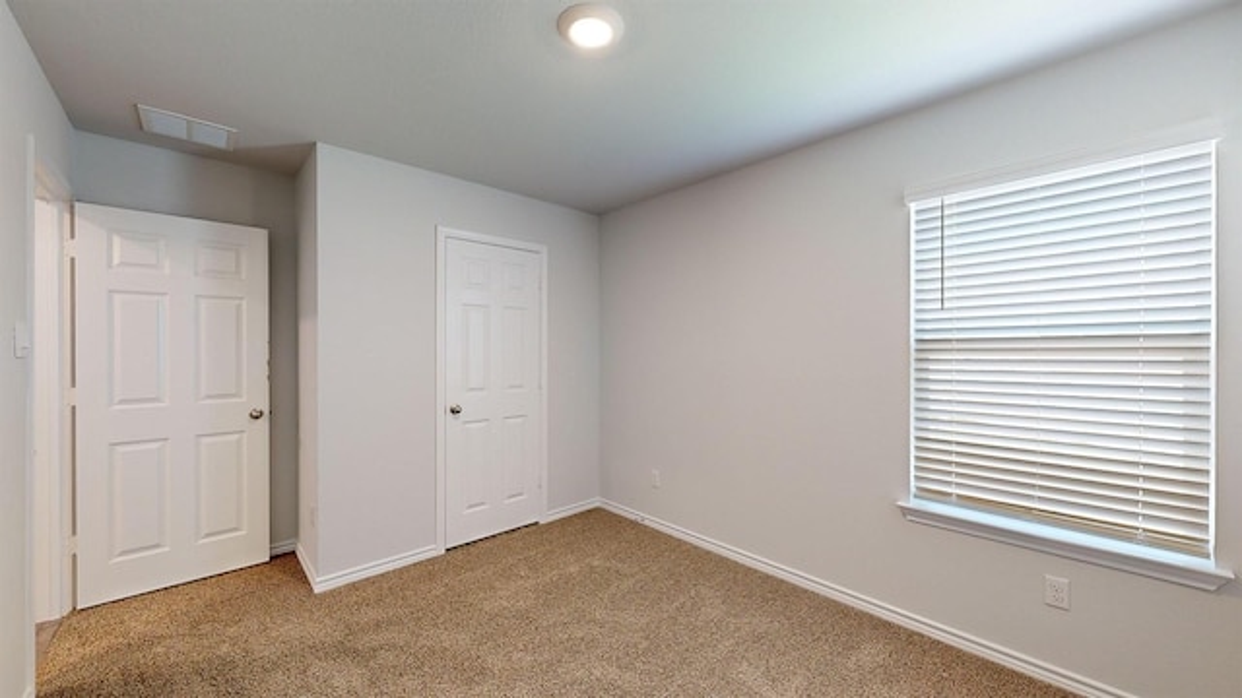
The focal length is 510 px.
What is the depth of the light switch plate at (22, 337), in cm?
171.5
